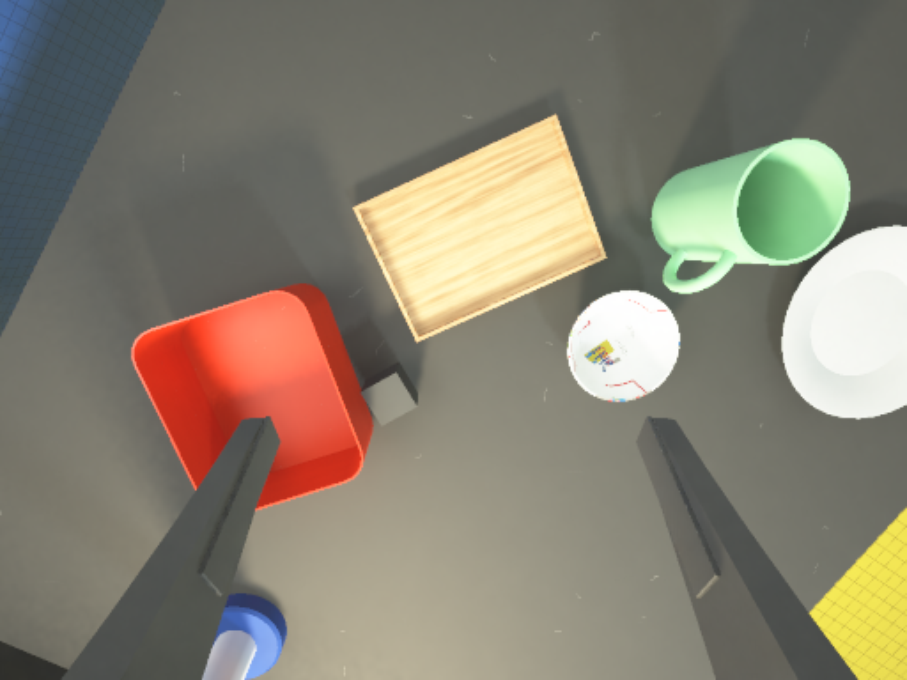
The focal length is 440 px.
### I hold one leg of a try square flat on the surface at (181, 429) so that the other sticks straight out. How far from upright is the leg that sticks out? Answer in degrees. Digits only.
90

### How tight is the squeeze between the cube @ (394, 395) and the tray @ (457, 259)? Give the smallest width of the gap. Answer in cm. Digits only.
2.7

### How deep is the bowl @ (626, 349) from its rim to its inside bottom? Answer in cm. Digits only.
3.7

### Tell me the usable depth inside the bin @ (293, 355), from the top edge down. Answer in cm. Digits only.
6.5

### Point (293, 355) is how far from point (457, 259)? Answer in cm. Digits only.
17.4

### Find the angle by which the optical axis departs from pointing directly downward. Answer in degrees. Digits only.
13

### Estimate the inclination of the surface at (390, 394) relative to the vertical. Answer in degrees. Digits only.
90

